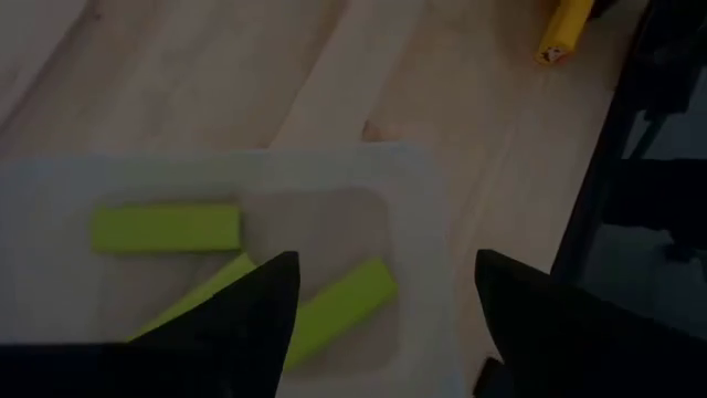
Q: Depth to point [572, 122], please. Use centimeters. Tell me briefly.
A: The distance from the camera to point [572, 122] is 25.2 centimeters.
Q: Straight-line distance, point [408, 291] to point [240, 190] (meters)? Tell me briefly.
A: Point [408, 291] and point [240, 190] sit about 0.119 meters from each other.
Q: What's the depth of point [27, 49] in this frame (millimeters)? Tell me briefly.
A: From the viewpoint of this photo, point [27, 49] is 209 millimeters away.
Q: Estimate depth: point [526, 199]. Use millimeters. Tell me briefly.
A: The distance from the camera to point [526, 199] is 240 millimeters.
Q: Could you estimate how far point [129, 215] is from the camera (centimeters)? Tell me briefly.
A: The z-distance from the camera to point [129, 215] is 20.0 centimeters.
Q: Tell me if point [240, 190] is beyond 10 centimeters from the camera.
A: Yes
